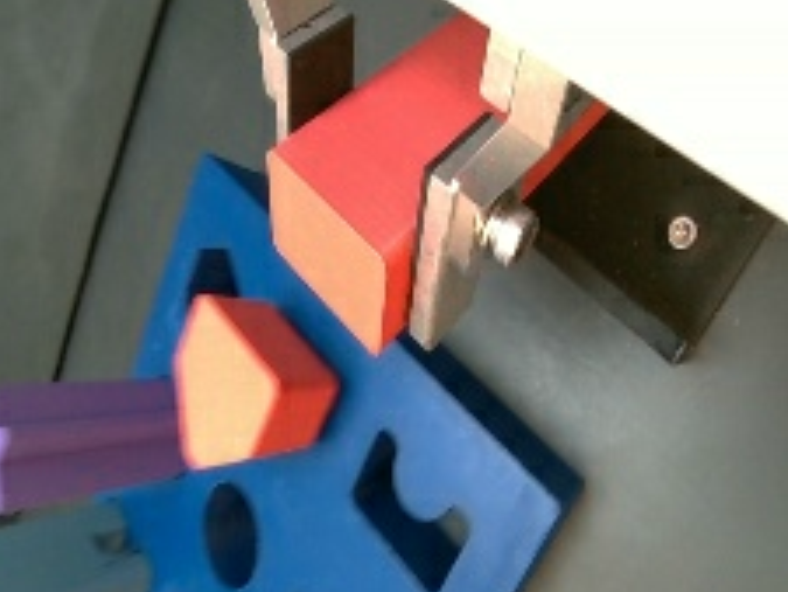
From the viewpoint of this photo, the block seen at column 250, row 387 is 0.216 metres away.
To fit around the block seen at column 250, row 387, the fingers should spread 0.070 metres.
